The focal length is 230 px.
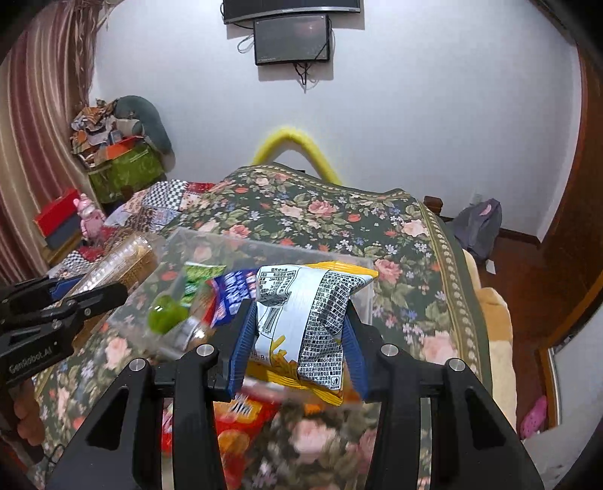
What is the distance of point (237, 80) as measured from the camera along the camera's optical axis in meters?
1.065

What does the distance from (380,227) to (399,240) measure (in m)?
0.054

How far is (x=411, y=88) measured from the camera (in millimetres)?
909

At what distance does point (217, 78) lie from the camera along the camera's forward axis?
1062 millimetres

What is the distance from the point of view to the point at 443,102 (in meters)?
0.898

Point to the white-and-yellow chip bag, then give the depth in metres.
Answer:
(301, 313), 0.108 metres

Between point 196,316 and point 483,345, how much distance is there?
35.8 centimetres

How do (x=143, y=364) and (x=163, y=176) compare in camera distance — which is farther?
(x=163, y=176)

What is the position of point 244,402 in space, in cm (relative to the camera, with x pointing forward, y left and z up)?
(17.9, 4.7, -14.2)

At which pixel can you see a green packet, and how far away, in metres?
(196, 279), 0.282 metres

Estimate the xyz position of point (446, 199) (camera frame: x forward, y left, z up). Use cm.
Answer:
(128.4, -101.0, 33.3)

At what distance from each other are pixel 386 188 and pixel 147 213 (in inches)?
51.94

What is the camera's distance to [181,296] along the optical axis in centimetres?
26.6

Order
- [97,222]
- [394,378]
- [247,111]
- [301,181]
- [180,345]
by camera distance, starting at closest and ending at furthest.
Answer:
[394,378] → [180,345] → [301,181] → [97,222] → [247,111]

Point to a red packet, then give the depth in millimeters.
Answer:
(237, 421), 151 millimeters

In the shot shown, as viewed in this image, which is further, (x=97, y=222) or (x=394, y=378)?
(x=97, y=222)

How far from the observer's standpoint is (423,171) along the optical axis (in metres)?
1.208

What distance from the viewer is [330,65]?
93.4 centimetres

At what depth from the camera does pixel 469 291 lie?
293mm

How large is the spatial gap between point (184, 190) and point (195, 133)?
29.30 inches
